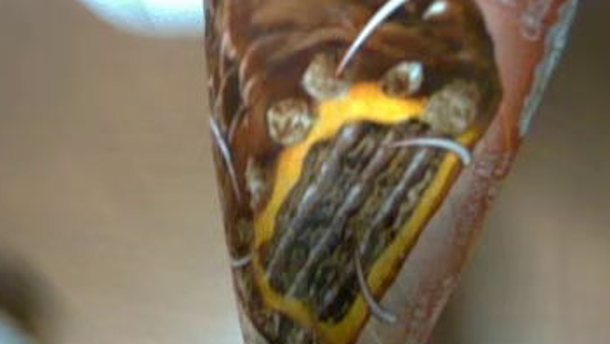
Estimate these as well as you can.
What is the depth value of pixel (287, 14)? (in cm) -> 6.6 centimeters
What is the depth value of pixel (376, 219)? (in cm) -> 6.5 centimeters
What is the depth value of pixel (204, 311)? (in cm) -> 20.0 centimeters
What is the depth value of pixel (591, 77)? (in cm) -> 17.1 centimeters
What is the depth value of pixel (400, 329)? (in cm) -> 6.8 centimeters
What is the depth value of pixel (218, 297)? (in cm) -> 19.9 centimeters
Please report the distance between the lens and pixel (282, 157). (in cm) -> 6.6 centimeters
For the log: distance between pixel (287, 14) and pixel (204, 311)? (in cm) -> 15.4 centimeters
